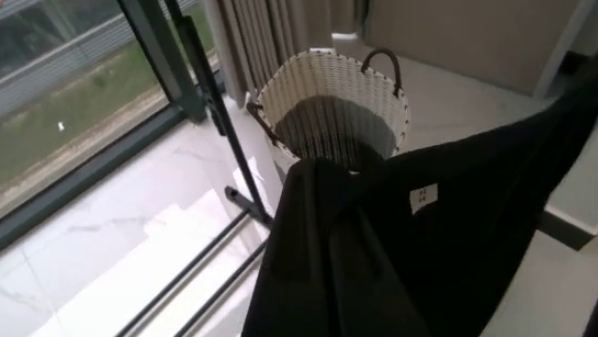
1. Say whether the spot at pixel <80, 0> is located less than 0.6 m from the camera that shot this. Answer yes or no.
No.
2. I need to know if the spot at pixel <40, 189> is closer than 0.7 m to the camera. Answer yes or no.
No.
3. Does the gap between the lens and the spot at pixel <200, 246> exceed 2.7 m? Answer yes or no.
No.
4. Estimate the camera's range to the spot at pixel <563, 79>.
1.50 m.
